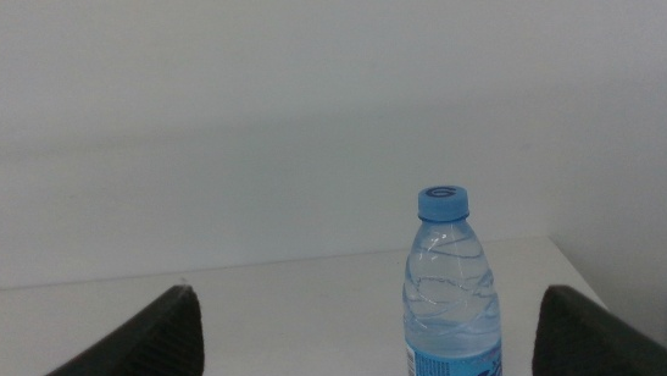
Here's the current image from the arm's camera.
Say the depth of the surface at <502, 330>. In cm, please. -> 49.4 cm
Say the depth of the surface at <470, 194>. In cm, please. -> 64.5 cm
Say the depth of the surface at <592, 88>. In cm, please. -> 60.0 cm
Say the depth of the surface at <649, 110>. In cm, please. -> 60.8 cm
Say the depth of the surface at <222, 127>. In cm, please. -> 62.1 cm
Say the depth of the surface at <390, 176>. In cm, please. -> 63.8 cm
